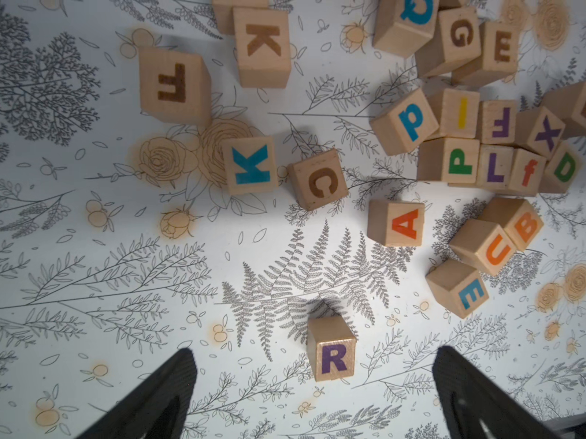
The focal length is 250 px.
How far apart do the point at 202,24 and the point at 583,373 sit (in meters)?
0.49

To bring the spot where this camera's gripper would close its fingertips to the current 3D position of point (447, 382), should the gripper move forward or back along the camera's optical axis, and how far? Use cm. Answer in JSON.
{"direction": "back", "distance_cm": 1.7}

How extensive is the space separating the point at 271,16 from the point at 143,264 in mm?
164

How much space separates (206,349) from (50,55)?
0.645 feet

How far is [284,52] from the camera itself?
14.0 cm

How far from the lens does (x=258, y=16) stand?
0.14 m

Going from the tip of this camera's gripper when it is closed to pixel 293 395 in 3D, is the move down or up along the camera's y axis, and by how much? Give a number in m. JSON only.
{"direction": "down", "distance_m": 0.086}

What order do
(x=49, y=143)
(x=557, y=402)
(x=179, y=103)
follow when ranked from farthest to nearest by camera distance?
(x=557, y=402) → (x=49, y=143) → (x=179, y=103)

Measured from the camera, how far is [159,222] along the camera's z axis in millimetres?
172

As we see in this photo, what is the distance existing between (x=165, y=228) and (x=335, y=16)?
180 millimetres

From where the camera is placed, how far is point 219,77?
0.17 meters

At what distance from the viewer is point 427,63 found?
17.2 centimetres

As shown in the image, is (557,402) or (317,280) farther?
(557,402)

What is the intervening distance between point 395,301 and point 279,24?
0.21 meters

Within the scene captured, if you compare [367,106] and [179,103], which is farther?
[367,106]

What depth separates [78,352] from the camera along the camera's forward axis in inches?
6.92

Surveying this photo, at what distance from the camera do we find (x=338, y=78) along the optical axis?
0.18m

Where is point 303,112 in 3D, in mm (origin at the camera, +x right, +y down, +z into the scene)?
(8, -72, 175)

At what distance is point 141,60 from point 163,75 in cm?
1.2

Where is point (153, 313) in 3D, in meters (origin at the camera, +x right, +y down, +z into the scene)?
(-0.096, 0.061, 0.179)

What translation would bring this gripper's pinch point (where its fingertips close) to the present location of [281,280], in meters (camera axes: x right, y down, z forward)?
(-0.016, -0.006, 0.095)

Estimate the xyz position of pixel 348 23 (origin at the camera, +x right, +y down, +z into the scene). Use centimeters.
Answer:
(4.0, -13.0, 17.1)

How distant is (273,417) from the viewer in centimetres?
20.5

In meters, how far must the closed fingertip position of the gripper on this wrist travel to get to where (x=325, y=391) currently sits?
0.14

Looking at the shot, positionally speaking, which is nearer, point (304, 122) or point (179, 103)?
point (179, 103)

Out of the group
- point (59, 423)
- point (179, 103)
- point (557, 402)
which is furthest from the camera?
point (557, 402)

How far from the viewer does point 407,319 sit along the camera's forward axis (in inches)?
8.36
